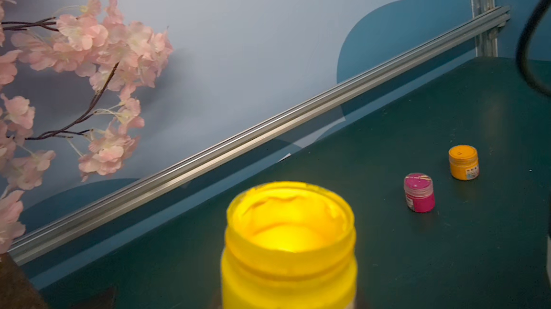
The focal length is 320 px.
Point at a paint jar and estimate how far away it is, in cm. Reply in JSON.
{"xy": [289, 274], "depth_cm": 6.0}
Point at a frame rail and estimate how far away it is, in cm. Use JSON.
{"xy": [227, 145], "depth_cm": 56.1}
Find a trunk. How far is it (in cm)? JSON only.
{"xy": [14, 299], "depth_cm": 32.4}
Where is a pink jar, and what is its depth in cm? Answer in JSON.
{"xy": [418, 193], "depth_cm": 38.0}
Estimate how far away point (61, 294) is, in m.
0.46
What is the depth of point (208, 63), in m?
0.56
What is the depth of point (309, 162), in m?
0.56
